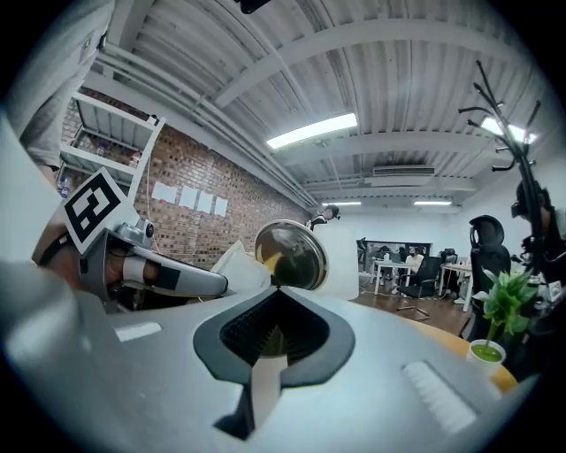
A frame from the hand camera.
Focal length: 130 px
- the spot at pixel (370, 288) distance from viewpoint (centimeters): 281
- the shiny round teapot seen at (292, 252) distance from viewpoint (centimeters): 19
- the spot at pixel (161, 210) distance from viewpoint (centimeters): 136
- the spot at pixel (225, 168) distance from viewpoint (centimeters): 217
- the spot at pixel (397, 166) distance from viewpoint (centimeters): 220
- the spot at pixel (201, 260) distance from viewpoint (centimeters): 184
